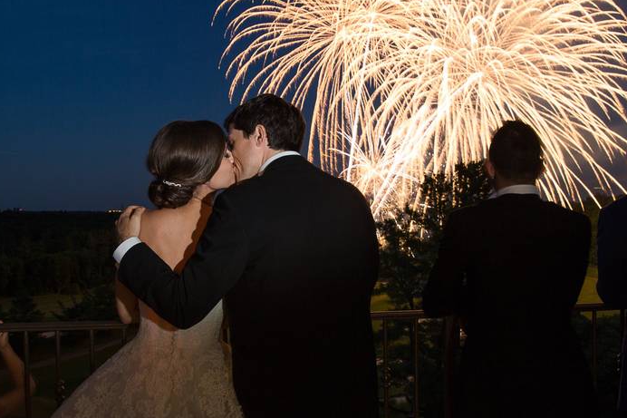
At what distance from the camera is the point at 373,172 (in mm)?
14011

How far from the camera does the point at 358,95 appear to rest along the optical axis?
13.5 m

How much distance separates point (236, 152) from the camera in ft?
7.00

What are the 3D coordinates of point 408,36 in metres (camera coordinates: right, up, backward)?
(1.86, 3.39, -13.58)

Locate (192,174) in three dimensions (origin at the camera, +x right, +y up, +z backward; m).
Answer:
(-0.38, 0.11, -2.18)

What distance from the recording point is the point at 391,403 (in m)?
29.6

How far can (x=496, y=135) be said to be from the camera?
228 cm

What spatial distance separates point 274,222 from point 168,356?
29.6 inches

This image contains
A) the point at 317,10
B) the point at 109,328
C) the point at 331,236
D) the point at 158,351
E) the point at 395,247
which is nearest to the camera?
the point at 331,236

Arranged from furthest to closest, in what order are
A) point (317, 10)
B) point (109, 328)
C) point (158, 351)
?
point (317, 10) > point (109, 328) > point (158, 351)

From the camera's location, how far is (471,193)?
30.4 m

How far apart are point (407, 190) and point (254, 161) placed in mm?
29098

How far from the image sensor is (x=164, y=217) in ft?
7.21

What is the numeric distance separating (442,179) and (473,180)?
5.40 ft

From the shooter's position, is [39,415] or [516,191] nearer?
[516,191]

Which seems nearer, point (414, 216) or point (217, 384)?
point (217, 384)

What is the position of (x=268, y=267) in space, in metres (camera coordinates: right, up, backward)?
(-0.12, -0.16, -1.85)

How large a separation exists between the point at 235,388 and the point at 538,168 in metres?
1.20

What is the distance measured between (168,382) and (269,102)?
97 centimetres

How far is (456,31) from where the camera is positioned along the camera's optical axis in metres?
13.9

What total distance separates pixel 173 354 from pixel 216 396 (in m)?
0.21

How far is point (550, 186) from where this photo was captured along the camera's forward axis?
42.9 feet

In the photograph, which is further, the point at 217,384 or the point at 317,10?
the point at 317,10
